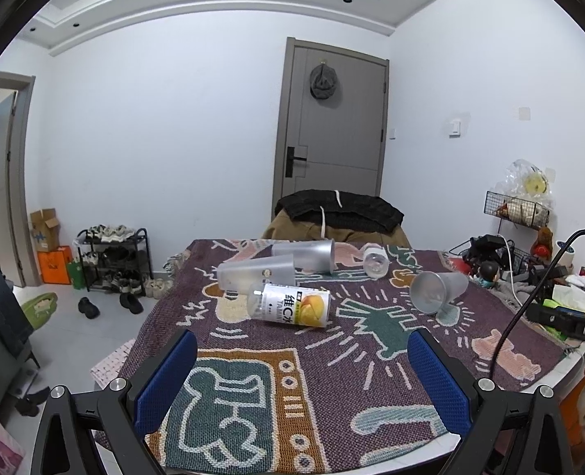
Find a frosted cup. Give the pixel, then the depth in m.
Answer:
(438, 291), 0.424 m

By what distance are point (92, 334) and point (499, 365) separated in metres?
1.936

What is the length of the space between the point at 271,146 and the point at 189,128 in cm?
64.8

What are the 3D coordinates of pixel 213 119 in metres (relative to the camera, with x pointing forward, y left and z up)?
(1.679, 0.588, 0.884)

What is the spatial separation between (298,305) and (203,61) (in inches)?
78.48

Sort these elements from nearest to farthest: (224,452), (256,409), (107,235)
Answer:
1. (224,452)
2. (256,409)
3. (107,235)

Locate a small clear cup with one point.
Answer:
(375, 261)

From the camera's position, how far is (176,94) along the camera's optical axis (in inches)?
61.54

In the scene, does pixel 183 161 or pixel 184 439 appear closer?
pixel 184 439

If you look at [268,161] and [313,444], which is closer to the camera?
[313,444]

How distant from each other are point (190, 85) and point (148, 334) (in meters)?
1.907

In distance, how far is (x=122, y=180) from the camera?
5.478 feet

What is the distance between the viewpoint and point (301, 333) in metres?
0.380

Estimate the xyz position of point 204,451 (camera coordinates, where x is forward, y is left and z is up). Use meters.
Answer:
(0.168, 0.089, -0.205)

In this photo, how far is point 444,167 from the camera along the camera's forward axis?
1.233 meters

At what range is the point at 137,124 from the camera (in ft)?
5.153

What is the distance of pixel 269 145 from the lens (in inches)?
70.94

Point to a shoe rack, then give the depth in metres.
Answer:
(114, 258), 1.624 metres

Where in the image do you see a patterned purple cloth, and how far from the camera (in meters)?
[299,365], 0.308 meters

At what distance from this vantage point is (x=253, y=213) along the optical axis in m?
1.931

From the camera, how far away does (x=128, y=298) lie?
1537 millimetres
